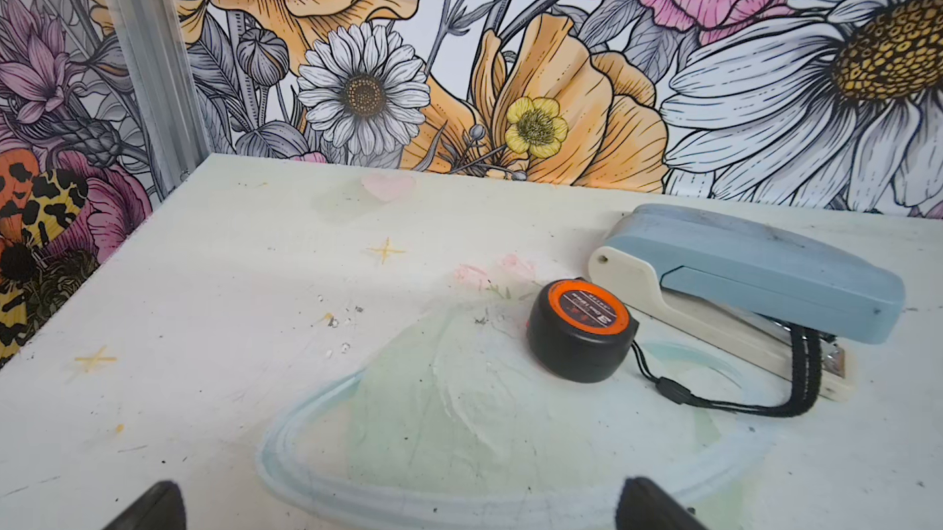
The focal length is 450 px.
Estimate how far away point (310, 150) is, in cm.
47.8
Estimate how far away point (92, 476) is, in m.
0.213
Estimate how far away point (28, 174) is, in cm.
31.9
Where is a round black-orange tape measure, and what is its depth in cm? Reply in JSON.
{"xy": [581, 327], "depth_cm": 24.0}
